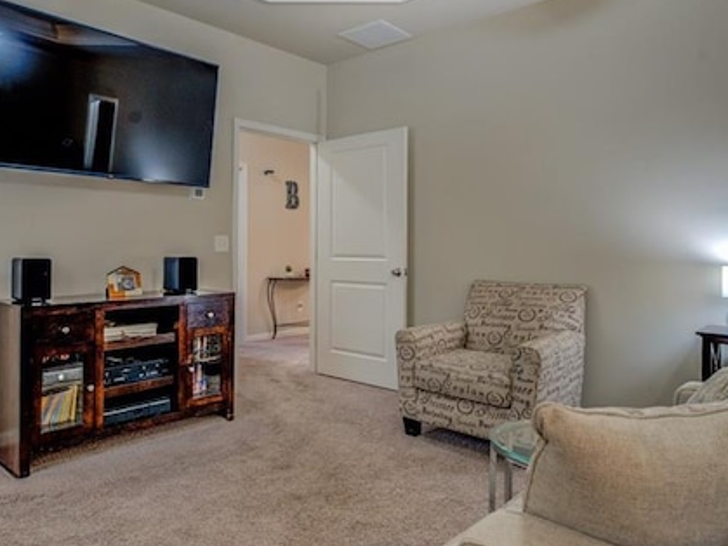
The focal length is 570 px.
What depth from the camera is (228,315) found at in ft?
11.5

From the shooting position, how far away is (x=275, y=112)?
4.41 m

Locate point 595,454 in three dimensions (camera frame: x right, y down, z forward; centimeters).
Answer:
(34, 27, 90)

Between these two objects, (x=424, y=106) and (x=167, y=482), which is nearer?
(x=167, y=482)

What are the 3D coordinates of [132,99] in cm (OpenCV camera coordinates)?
(-140, -105, 325)

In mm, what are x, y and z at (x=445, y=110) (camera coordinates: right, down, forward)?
(587, -1206, 4244)

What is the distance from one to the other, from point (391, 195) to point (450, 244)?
581 millimetres

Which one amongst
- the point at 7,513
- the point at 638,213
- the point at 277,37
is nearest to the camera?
the point at 7,513

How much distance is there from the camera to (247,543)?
82.5 inches

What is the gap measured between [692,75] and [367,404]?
2750mm

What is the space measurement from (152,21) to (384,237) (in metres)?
2.26

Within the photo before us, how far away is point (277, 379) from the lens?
15.2ft

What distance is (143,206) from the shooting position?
3529 mm

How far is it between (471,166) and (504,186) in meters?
0.30

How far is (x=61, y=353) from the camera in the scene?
2.66m

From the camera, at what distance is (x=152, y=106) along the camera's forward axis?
11.1ft

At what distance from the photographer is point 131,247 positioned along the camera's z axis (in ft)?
11.3

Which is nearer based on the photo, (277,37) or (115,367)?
(115,367)

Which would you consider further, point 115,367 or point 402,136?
point 402,136

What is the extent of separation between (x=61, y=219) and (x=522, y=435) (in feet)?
8.75

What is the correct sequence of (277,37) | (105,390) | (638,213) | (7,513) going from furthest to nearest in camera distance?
(277,37)
(638,213)
(105,390)
(7,513)

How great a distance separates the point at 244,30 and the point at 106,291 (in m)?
2.12

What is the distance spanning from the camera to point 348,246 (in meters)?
4.66
